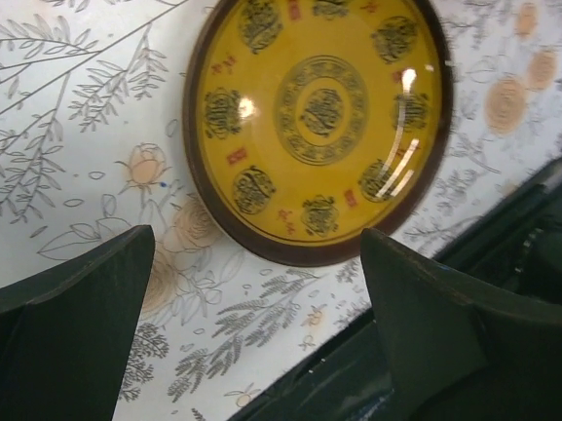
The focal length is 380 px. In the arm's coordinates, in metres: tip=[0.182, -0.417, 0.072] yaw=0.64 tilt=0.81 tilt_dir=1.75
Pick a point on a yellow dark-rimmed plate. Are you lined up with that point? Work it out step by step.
Yellow dark-rimmed plate: at (319, 90)
Spot straight below the gripper: (231, 220)
Gap right in the picture ≈ 0.050 m
Gap up in the picture ≈ 0.061 m
Picture right, in the arm's axes = (cos(yaw), sin(yaw)) = (cos(0.64), sin(0.64)) = (0.802, 0.597)
Picture up, in the arm's axes = (-sin(yaw), cos(yaw)) = (-0.597, 0.802)
Move = gap right × picture right + gap up × picture up = 0.050 × (0.802, 0.597) + 0.061 × (-0.597, 0.802) = (0.004, 0.079) m
Goal = tip + move = (0.182, -0.417) + (0.004, 0.079) = (0.186, -0.338) m
Length of the move = √(0.004² + 0.079²) = 0.079 m
Lined up (within 0.02 m)? 0.079 ≥ 0.02, so no
